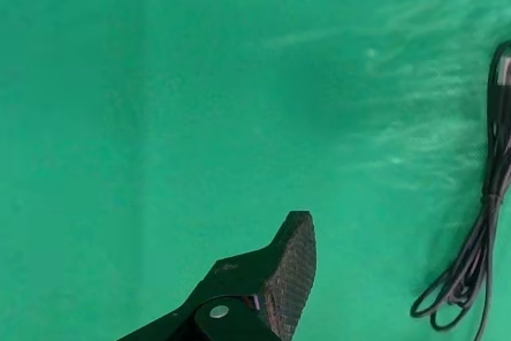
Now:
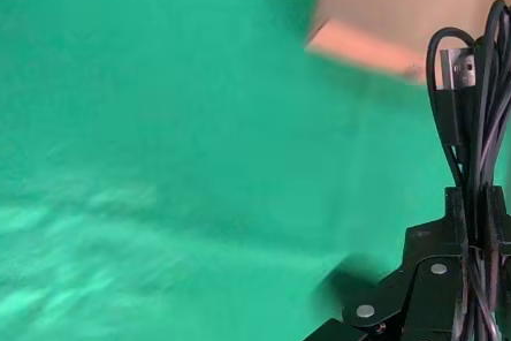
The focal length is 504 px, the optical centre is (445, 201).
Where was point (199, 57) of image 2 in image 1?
out of view
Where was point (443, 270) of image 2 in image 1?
on the gripper
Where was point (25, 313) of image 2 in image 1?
[452, 154]
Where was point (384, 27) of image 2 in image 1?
out of view
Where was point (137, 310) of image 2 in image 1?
out of view
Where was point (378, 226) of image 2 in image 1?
out of view
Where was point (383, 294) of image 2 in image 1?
on the gripper
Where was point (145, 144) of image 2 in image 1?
out of view
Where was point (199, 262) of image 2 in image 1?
out of view
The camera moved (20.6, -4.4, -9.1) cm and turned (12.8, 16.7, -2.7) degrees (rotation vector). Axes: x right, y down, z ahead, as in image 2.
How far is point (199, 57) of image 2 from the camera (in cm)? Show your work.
Same point in image 1: out of view, so can't triangulate
Depth ≈ 36.3 cm
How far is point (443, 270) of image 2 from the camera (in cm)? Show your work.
Same point in image 1: it moves with the camera, so can't triangulate
Depth ≈ 11.5 cm
